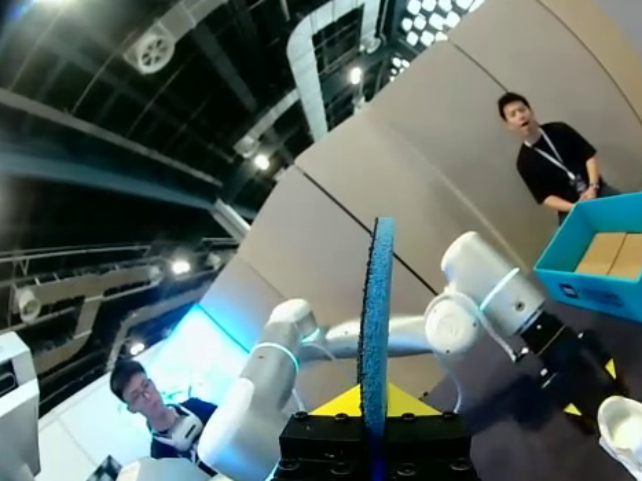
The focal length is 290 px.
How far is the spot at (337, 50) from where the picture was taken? Depth: 510.8 centimeters.
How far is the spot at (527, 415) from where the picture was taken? Depth: 44.0 centimeters.
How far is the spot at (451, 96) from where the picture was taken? Depth: 163.4 centimeters.
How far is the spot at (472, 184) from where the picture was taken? Depth: 173.3 centimeters.
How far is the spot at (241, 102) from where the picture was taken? Depth: 501.8 centimeters.
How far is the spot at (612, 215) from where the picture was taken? Depth: 50.8 centimeters.
